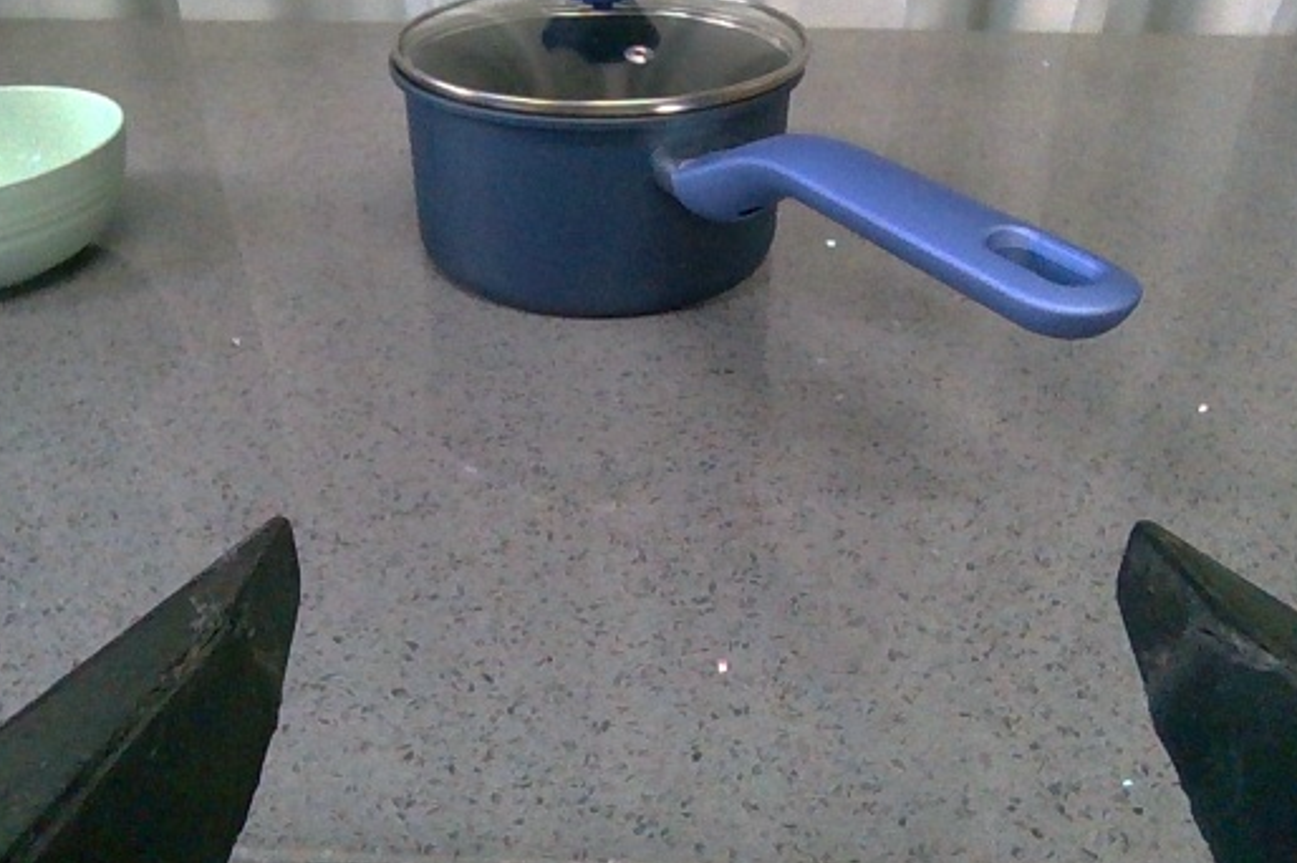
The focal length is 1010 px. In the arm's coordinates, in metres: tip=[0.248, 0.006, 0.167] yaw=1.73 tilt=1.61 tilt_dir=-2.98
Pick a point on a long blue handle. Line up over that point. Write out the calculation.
Long blue handle: at (1050, 286)
Going straight down, the gripper lands: below the image
Offset right in the image ≈ 0.090 m
Offset up in the image ≈ 0.124 m
Image right, in the arm's axes = (cos(yaw), sin(yaw)) = (cos(1.73), sin(1.73)) = (-0.159, 0.987)
Image up, in the arm's axes = (-sin(yaw), cos(yaw)) = (-0.987, -0.159)
Move = offset right × image right + offset up × image up = 0.090 × (-0.159, 0.987) + 0.124 × (-0.987, -0.159) = (-0.137, 0.069) m
Goal = tip + move = (0.248, 0.006) + (-0.137, 0.069) = (0.111, 0.075) m
Distance to move = √((-0.137)² + 0.069²) = 0.153 m
Lined up before the move (within 0.02 m)? 0.153 ≥ 0.02, so no
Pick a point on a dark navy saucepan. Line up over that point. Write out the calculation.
Dark navy saucepan: at (601, 152)
Going straight down, the gripper lands: below the image
Offset right in the image ≈ -0.012 m
Offset up in the image ≈ 0.262 m
Image right, in the arm's axes = (cos(yaw), sin(yaw)) = (cos(1.73), sin(1.73)) = (-0.159, 0.987)
Image up, in the arm's axes = (-sin(yaw), cos(yaw)) = (-0.987, -0.159)
Move = offset right × image right + offset up × image up = -0.012 × (-0.159, 0.987) + 0.262 × (-0.987, -0.159) = (-0.257, -0.054) m
Goal = tip + move = (0.248, 0.006) + (-0.257, -0.054) = (-0.009, -0.048) m
Distance to move = √((-0.257)² + (-0.054)²) = 0.263 m
Lined up before the move (within 0.02 m)? 0.263 ≥ 0.02, so no
